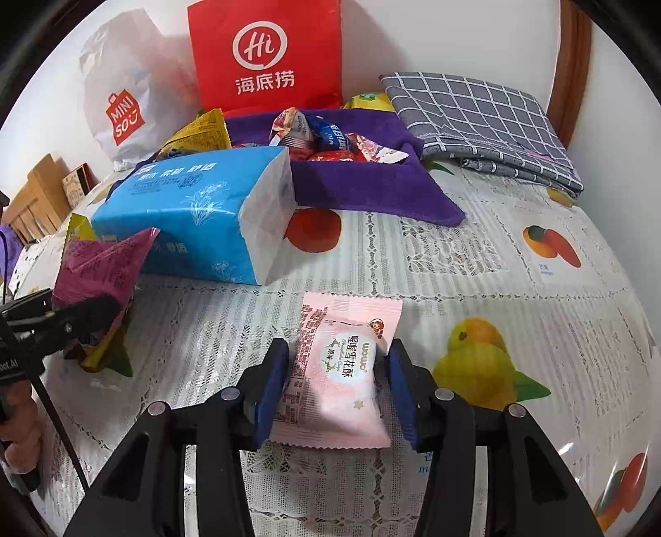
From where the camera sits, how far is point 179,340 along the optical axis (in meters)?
0.13

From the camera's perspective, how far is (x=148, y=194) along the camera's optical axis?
0.417ft

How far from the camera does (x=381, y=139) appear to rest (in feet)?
0.90

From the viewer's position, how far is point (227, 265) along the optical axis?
14.0cm

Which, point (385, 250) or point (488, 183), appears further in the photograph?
point (488, 183)

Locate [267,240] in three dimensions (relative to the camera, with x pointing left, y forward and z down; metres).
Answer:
(0.041, 0.151, -0.025)

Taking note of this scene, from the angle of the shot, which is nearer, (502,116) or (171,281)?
(171,281)

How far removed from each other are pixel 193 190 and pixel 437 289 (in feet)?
0.52

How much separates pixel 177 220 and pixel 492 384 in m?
0.19

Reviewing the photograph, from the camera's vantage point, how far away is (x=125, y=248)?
0.11 metres

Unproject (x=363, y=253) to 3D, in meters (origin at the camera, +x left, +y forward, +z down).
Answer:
(-0.019, 0.169, -0.018)

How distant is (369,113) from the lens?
0.31 metres

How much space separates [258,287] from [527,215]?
26.8 centimetres

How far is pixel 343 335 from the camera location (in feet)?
0.36

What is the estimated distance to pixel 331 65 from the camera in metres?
0.27

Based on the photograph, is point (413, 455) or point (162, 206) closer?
point (413, 455)

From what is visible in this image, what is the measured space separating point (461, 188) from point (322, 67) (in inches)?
10.17
